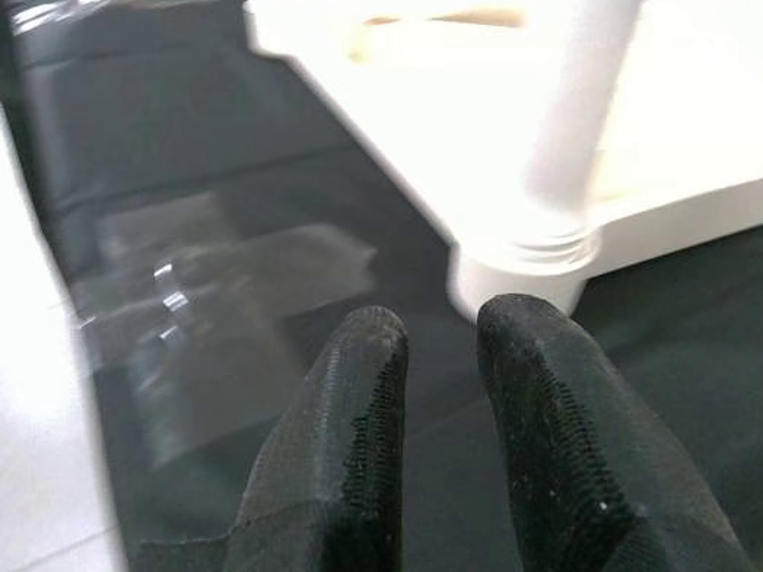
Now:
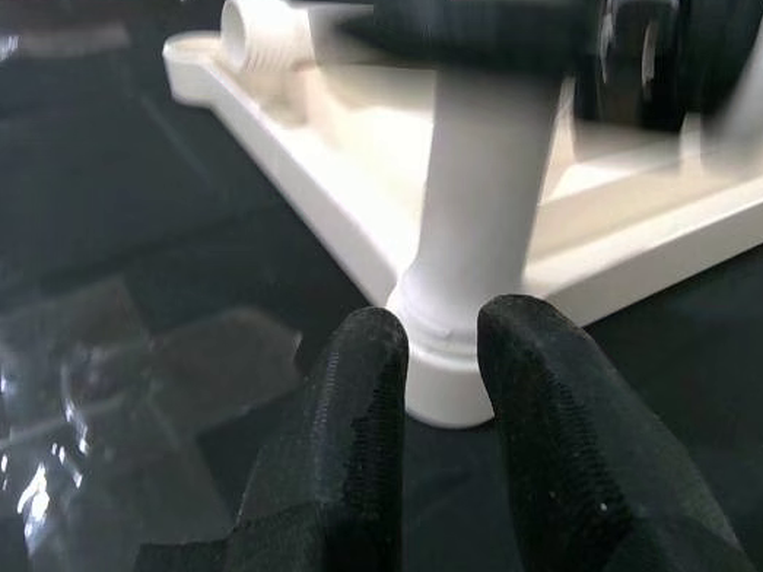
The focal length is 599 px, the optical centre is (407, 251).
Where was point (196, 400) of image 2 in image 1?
[279, 293]
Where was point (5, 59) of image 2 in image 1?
[102, 9]
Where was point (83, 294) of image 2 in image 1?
[179, 203]
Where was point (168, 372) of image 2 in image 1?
[254, 270]
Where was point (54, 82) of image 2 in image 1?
[147, 31]
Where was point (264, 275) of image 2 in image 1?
[340, 199]
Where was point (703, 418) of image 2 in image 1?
[748, 345]
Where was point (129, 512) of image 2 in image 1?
[223, 373]
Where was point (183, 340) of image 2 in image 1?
[267, 246]
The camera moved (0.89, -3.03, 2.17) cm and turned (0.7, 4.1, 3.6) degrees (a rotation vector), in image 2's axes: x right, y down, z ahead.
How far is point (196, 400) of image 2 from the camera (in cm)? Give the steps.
Same point in image 1: (279, 293)
Lens distortion: small
Corrected for the turn = (279, 293) rotated by (-0.7, -4.1, -3.6) degrees = (236, 311)
Parallax in y = 311 - 400 = -89 px
Pixels from centre = 311 - 251 = 60 px
Depth = (focal length · move down - pixels from centre · move ahead) / parallax = (599 · (-3.03) - 60 · 2.17) / (-89) = (-1814.97 - 130.2) / (-89) = -1945.17 / (-89) = 21.9 cm
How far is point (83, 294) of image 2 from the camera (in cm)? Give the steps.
Same point in image 1: (179, 203)
Lens distortion: small
Corrected for the turn = (179, 203) rotated by (-0.7, -4.1, -3.6) degrees = (126, 225)
Parallax in y = 225 - 294 = -69 px
Pixels from centre = 225 - 251 = -26 px
Depth = (focal length · move down - pixels from centre · move ahead) / parallax = (599 · (-3.03) - (-26) · 2.17) / (-69) = (-1814.97 - (-56.42)) / (-69) = -1758.55 / (-69) = 25.5 cm
